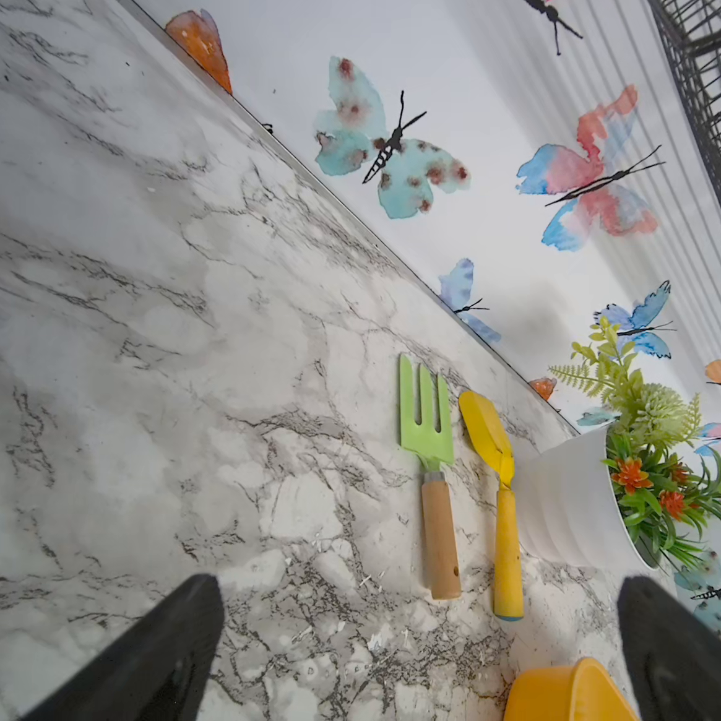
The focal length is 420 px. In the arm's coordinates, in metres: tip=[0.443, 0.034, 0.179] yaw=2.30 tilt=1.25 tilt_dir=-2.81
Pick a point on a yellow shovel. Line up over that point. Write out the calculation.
Yellow shovel: pixel (487, 433)
Spot straight below the gripper: (139, 626)
Gap right in the picture: about 0.258 m
Gap up in the picture: about 0.164 m
Picture right, in the arm's axes = (cos(yaw), sin(yaw)) = (cos(2.30), sin(2.30)) = (-0.666, 0.746)
Picture up, in the arm's axes = (-sin(yaw), cos(yaw)) = (-0.746, -0.666)
Move = gap right * picture right + gap up * picture up = 0.258 * (-0.666, 0.746) + 0.164 * (-0.746, -0.666) = (-0.294, 0.083) m
Goal = tip + move = (0.443, 0.034) + (-0.294, 0.083) = (0.149, 0.117) m
Length of the move = sqrt((-0.294)^2 + 0.083^2) = 0.305 m
Lined up before the move (within 0.02 m)? 0.305 >= 0.02, so no
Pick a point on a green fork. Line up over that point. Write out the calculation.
Green fork: pixel (429, 440)
Spot straight below the gripper: (139, 626)
Gap right in the picture: about 0.190 m
Gap up in the picture: about 0.140 m
Picture right, in the arm's axes = (cos(yaw), sin(yaw)) = (cos(2.30), sin(2.30)) = (-0.666, 0.746)
Picture up, in the arm's axes = (-sin(yaw), cos(yaw)) = (-0.746, -0.666)
Move = gap right * picture right + gap up * picture up = 0.190 * (-0.666, 0.746) + 0.140 * (-0.746, -0.666) = (-0.231, 0.048) m
Goal = tip + move = (0.443, 0.034) + (-0.231, 0.048) = (0.212, 0.082) m
Length of the move = sqrt((-0.231)^2 + 0.048^2) = 0.236 m
Lined up before the move (within 0.02 m)? 0.236 >= 0.02, so no
